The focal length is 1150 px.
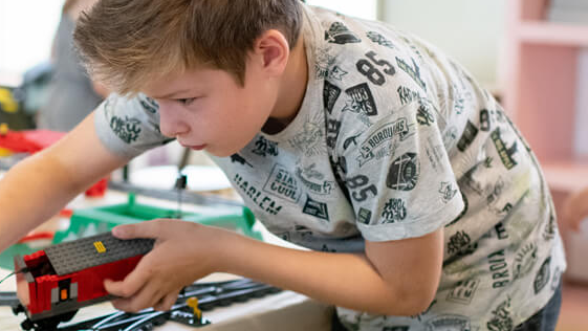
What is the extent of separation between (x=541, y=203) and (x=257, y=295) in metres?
0.39

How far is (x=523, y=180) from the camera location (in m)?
1.44

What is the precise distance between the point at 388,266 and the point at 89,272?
350 millimetres

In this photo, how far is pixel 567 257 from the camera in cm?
422

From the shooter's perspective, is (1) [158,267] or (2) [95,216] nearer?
(1) [158,267]

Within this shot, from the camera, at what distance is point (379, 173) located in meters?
1.16

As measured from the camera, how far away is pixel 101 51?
1079mm

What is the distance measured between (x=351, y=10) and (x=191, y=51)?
3.59m

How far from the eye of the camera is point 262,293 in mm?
1601

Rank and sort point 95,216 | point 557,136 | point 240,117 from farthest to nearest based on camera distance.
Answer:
point 557,136, point 95,216, point 240,117

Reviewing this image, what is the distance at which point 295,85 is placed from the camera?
119 cm

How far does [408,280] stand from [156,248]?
0.96 ft

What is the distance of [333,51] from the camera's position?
1.19m

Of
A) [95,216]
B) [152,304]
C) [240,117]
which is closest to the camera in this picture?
[240,117]

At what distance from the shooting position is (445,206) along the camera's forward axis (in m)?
1.17

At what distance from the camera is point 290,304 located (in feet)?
5.07

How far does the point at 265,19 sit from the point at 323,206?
0.25 meters

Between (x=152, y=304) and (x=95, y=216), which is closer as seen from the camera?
(x=152, y=304)

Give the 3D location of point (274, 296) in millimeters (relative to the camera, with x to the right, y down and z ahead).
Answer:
(-27, 181, 1592)

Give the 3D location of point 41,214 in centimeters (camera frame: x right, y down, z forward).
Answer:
(-31, 6, 140)

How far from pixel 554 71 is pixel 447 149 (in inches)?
112

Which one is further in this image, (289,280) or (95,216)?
(95,216)

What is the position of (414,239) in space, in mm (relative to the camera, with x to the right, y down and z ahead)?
(119, 74, 1173)
